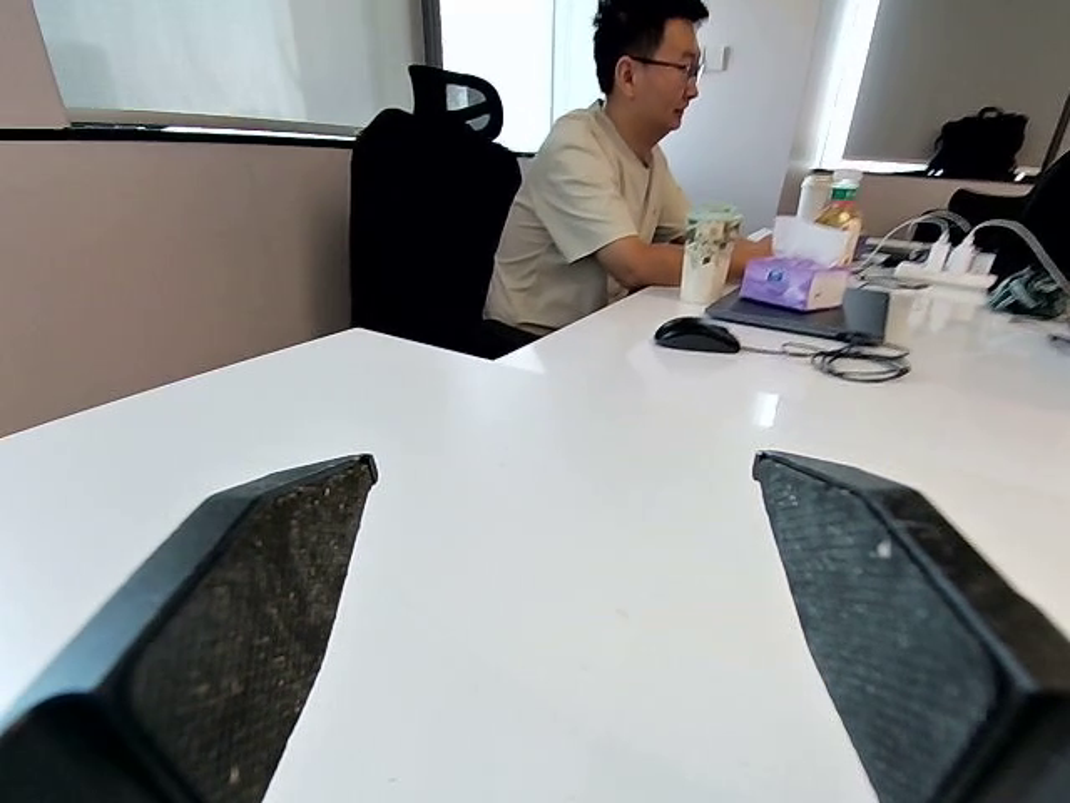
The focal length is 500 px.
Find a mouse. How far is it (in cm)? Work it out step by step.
Pixel: (686, 333)
Edge pixels: (656, 335), (733, 335)
Size in the image = 733 − 656 = 77 px
Physical size ≈ 9.1 cm
Distance = focal length × physical size ÷ size in the image = 500 × 9.1 ÷ 77 = 59.1 cm
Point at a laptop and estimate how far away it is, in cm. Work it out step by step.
Pixel: (860, 322)
Edge pixels: (709, 317), (886, 317)
Size in the image = 886 − 709 = 177 px
Physical size ≈ 25.5 cm
Distance = focal length × physical size ÷ size in the image = 500 × 25.5 ÷ 177 = 72.0 cm
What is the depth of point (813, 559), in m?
0.08
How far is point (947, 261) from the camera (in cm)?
101.8
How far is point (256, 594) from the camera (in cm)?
6.4
